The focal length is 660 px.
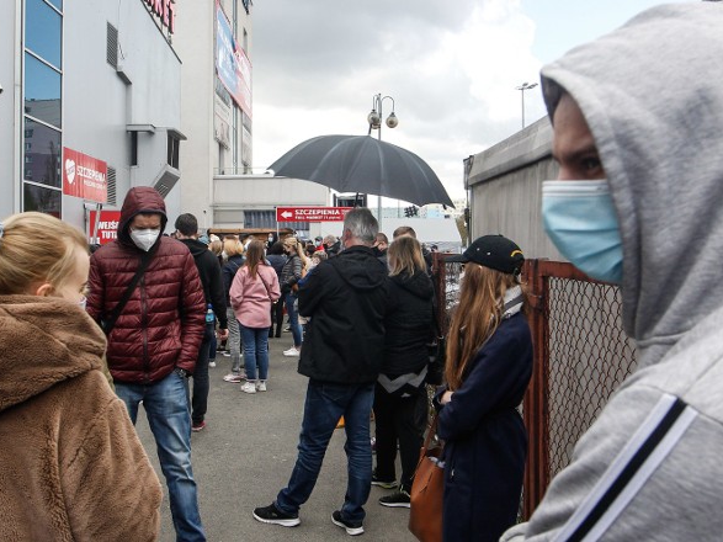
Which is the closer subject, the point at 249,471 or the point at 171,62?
the point at 249,471

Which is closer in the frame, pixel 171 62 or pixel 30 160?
pixel 30 160

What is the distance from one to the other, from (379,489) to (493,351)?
3.00m

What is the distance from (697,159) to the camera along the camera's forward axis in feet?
2.72

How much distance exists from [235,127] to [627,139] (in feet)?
184

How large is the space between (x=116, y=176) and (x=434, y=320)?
17.7 meters

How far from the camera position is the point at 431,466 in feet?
11.1

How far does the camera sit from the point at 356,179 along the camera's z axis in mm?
6238

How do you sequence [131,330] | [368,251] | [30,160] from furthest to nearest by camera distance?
[30,160] → [368,251] → [131,330]

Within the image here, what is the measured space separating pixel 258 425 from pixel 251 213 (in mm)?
36910

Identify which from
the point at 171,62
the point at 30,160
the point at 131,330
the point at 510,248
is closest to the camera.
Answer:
the point at 510,248

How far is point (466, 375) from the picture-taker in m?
3.26

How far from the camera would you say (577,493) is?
0.82m

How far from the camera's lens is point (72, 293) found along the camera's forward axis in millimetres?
2087

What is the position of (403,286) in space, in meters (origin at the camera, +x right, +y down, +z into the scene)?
(0.31, 0.11, 4.92)

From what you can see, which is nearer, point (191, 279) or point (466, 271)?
point (466, 271)

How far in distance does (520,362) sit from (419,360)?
2.06m

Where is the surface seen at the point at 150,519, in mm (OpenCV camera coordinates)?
(-644, 760, 2031)

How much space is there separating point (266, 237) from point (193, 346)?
63.1 ft

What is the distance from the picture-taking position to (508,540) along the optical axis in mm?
1205

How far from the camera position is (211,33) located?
140 feet

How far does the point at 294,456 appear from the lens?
624 centimetres

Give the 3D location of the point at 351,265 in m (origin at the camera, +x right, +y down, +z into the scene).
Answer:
(-0.07, -0.04, 4.68)
